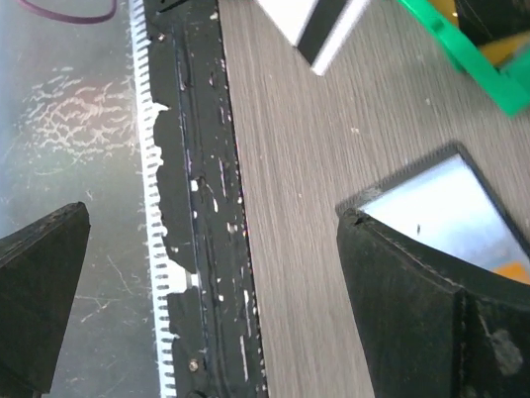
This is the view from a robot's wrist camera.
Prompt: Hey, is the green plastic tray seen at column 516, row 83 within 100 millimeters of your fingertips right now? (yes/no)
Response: no

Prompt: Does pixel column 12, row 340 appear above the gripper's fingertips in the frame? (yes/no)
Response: no

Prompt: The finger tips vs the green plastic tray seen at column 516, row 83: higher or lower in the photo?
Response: lower

